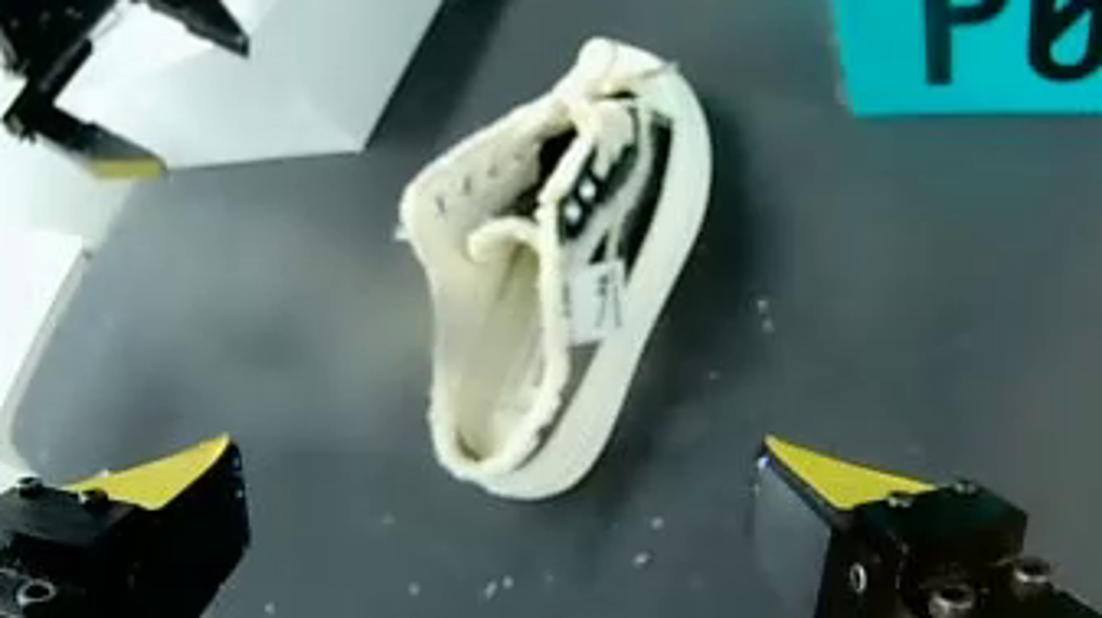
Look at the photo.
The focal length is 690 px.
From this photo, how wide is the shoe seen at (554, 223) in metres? 0.139 m
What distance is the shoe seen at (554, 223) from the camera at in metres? 0.292 m
